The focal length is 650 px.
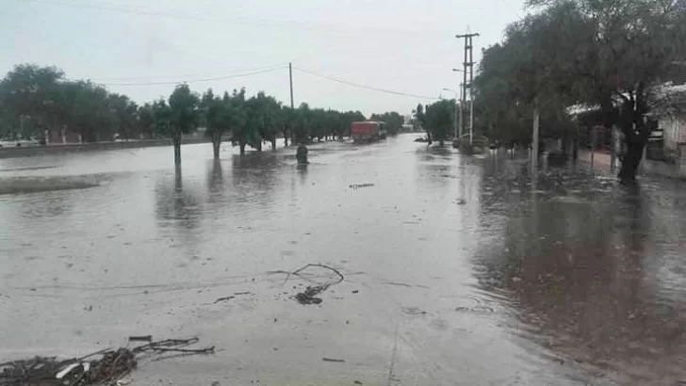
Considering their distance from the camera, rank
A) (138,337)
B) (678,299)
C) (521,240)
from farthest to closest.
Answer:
1. (521,240)
2. (678,299)
3. (138,337)

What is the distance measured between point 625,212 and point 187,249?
36.1ft

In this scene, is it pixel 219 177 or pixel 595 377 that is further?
pixel 219 177

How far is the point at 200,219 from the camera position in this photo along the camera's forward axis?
15.2m

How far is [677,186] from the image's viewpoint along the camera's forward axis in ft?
77.0

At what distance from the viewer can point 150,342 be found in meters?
6.29

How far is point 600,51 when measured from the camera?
72.6 ft

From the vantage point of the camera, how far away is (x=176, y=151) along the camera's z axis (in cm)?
4019

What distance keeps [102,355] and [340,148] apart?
67.8m

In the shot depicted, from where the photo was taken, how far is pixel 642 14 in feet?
69.1

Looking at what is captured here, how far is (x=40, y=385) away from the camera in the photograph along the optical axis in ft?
16.7

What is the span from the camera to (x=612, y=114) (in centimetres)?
2589

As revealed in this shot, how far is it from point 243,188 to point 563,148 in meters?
32.4

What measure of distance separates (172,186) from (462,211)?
1250 cm

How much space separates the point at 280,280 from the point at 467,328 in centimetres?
311

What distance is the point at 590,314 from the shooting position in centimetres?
714

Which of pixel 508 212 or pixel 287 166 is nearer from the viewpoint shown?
pixel 508 212

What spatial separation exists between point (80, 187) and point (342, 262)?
17305mm

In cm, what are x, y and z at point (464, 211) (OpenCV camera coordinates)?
(309, 47, 1662)

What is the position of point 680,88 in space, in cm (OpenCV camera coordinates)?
(1341, -413, 2589)

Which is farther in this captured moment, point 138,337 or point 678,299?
point 678,299

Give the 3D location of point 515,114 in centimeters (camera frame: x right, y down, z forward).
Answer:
(1127, -513, 4250)

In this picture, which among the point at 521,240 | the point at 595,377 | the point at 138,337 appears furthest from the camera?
the point at 521,240
